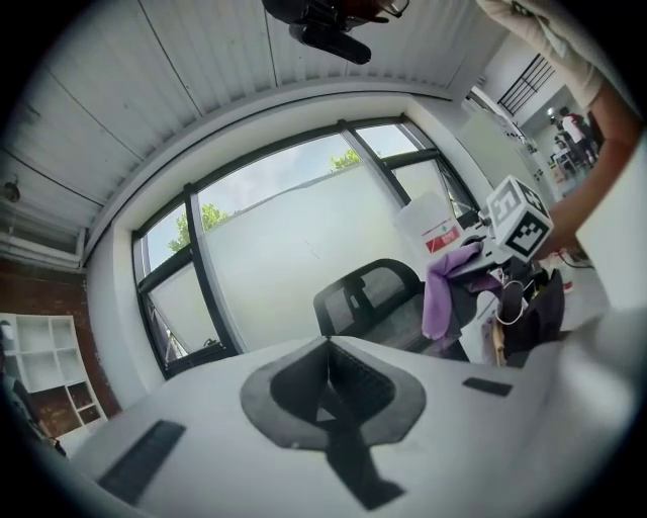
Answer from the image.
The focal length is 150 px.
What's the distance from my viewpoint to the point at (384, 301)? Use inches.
18.4 in
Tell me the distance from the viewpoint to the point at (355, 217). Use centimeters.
118.9 cm
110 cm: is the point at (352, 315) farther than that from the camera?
nope
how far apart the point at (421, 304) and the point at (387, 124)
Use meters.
2.102 m
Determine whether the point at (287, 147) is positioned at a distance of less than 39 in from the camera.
nope
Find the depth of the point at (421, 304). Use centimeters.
48.7 cm
